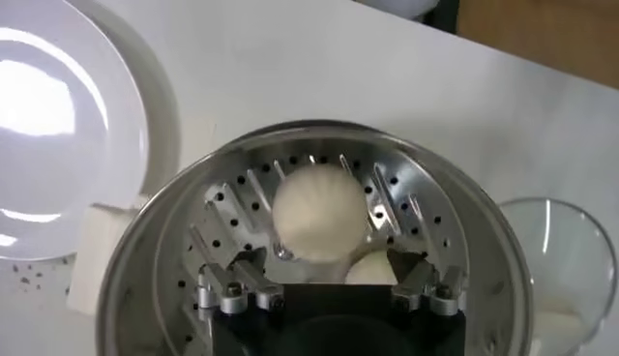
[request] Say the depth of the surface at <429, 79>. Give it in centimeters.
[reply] 40.2 cm.
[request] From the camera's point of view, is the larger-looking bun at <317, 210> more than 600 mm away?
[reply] Nope.
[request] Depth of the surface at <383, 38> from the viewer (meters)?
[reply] 0.388 m.
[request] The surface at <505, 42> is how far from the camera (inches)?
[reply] 43.0 in.
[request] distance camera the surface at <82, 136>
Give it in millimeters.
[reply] 380 mm.
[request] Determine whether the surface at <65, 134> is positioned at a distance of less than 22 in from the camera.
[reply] Yep.
